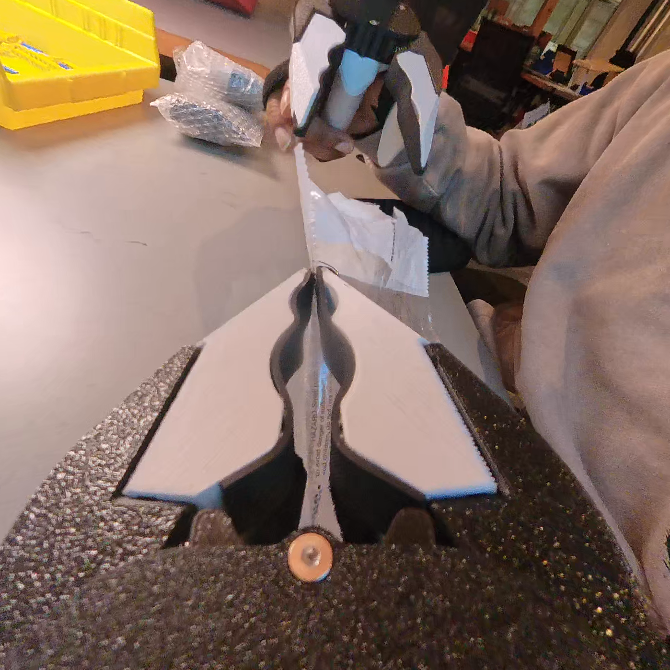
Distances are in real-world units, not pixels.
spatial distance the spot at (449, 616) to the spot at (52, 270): 305 millimeters
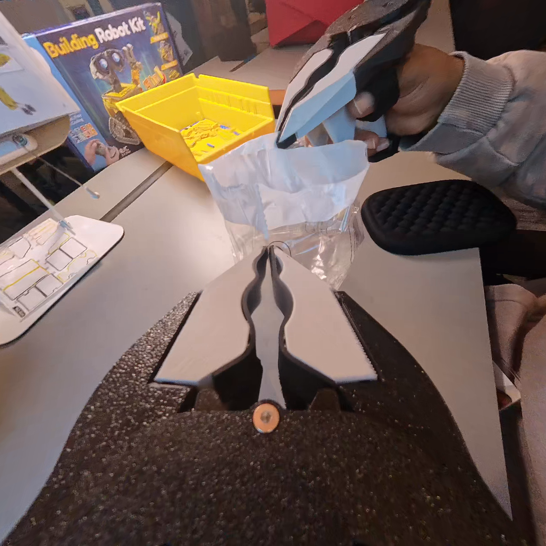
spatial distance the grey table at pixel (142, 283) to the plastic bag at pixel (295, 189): 281 millimeters
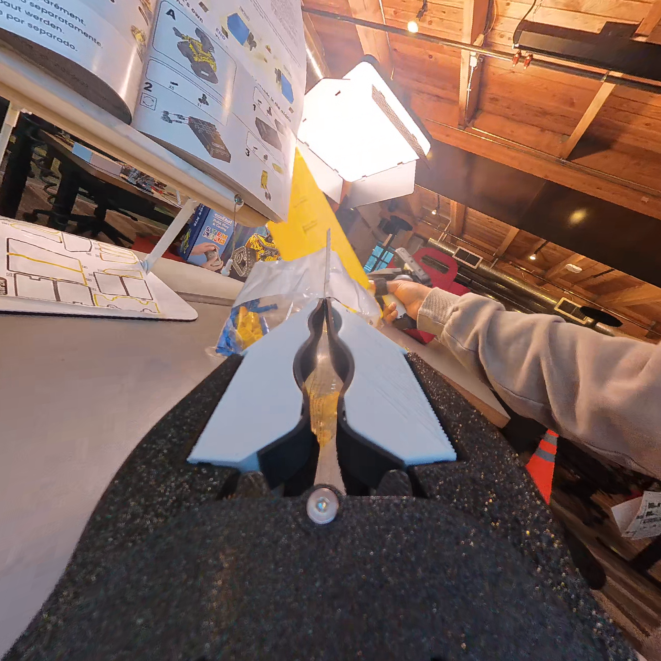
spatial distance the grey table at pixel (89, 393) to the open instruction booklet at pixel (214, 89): 299 millimeters
